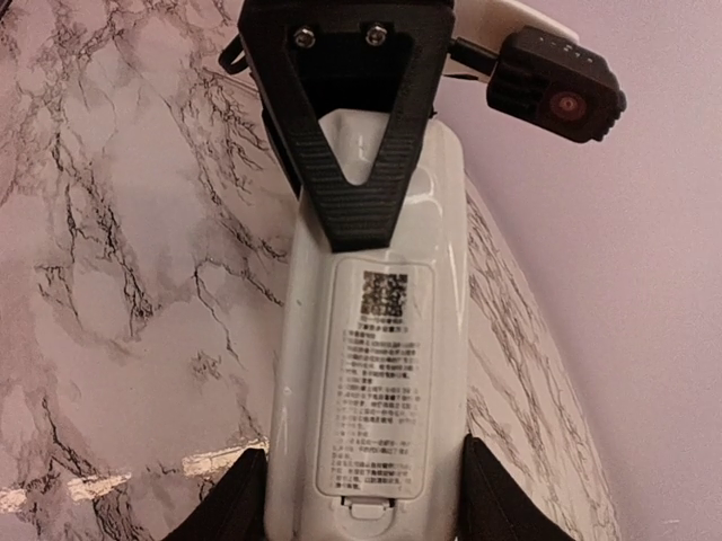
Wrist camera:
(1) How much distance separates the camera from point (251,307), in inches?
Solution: 8.5
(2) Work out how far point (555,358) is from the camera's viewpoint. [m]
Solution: 0.532
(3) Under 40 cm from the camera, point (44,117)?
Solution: Yes
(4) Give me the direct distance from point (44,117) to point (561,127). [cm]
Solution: 27.4
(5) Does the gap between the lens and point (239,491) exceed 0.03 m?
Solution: Yes
